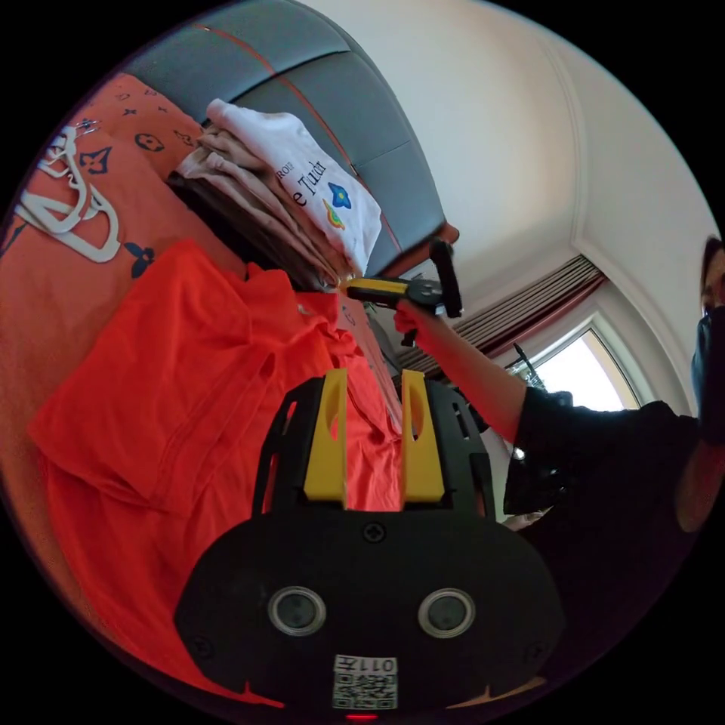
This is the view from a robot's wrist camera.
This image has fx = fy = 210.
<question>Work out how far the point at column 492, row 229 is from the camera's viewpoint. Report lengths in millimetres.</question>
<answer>Estimated at 1149 mm.</answer>
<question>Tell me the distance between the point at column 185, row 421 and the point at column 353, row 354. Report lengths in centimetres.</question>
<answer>I get 37.3 cm.</answer>
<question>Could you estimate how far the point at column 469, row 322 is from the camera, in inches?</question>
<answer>Its depth is about 64.3 in.</answer>
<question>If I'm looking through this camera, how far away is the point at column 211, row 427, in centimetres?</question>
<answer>I'd say 11.5 cm.</answer>
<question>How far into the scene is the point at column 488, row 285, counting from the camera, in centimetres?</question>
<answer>Roughly 155.2 cm.</answer>
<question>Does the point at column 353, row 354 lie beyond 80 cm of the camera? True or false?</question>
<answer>false</answer>
